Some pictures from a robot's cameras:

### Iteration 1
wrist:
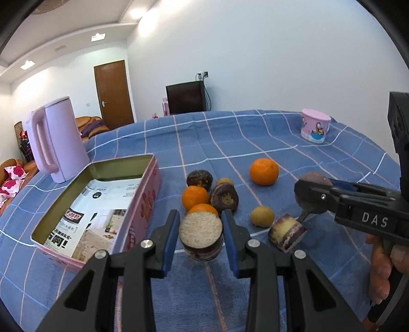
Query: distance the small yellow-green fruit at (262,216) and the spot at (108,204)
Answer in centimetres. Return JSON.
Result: {"result_cm": 22.3}

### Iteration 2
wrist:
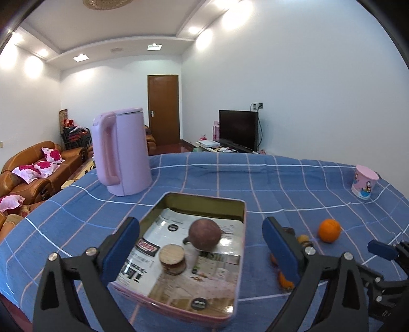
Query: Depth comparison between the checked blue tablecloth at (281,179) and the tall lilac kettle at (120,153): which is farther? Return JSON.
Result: {"result": "checked blue tablecloth"}

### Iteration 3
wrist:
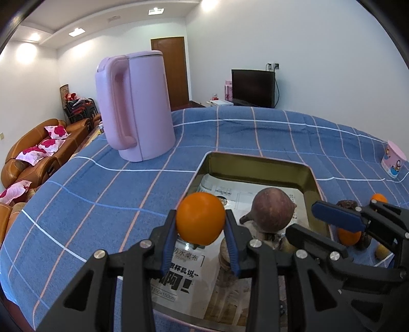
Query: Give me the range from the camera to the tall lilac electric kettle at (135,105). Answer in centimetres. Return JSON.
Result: {"result_cm": 23.8}
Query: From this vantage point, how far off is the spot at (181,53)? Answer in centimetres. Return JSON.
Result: {"result_cm": 321.9}
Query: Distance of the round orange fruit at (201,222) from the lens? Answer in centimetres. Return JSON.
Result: {"result_cm": 9.6}
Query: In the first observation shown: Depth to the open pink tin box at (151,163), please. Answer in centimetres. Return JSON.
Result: {"result_cm": 22.2}
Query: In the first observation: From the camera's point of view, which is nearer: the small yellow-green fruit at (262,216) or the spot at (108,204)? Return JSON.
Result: {"result": "small yellow-green fruit at (262,216)"}
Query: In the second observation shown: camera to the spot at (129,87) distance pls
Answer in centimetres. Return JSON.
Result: {"result_cm": 336.6}
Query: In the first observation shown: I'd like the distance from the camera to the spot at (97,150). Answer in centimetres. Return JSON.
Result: {"result_cm": 40.6}
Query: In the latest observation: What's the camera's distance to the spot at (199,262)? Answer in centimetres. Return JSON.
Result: {"result_cm": 13.5}
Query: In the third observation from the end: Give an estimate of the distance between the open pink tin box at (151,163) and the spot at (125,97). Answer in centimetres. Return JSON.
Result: {"result_cm": 441.5}
